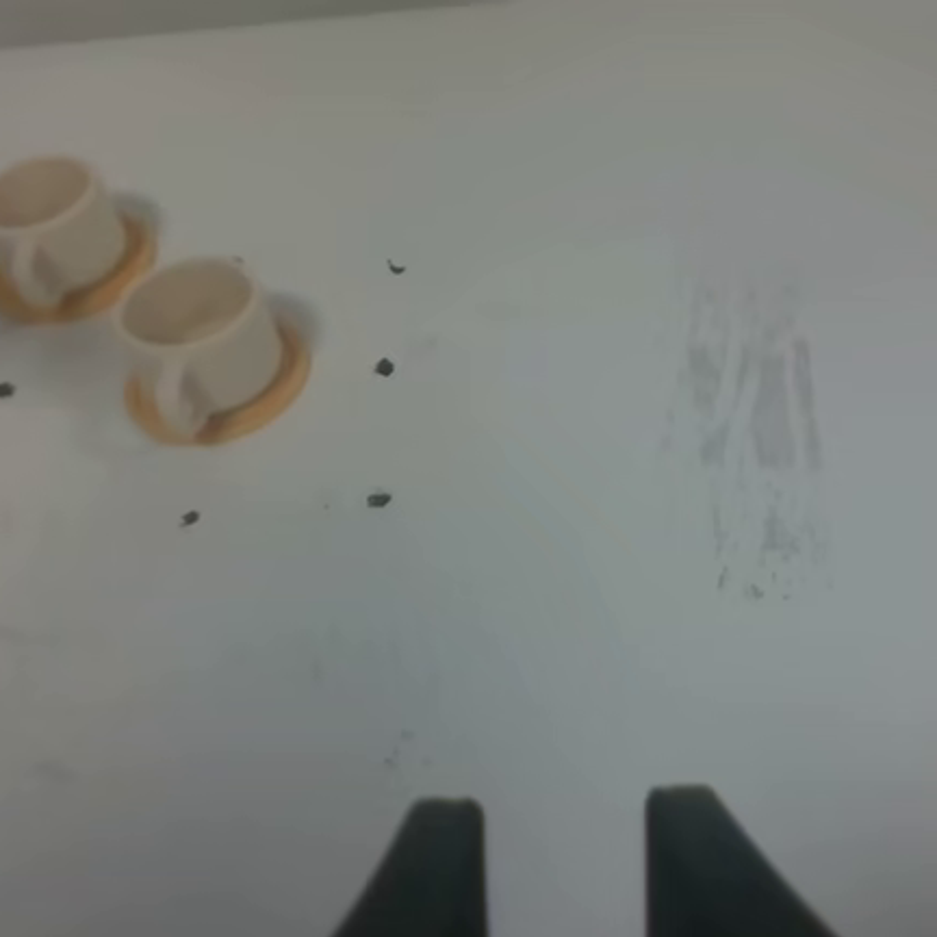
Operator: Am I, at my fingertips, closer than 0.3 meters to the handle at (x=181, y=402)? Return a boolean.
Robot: False
